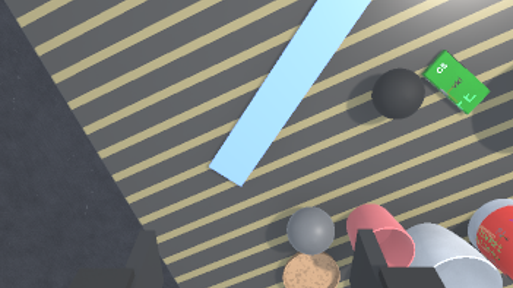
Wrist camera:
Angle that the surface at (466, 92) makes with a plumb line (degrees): 90
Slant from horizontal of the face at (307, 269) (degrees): 0
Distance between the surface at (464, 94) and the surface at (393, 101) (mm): 75
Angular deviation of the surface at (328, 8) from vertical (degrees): 90
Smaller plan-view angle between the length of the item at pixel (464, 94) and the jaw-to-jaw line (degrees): 38
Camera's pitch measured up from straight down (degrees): 15
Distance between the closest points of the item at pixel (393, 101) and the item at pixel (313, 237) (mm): 95
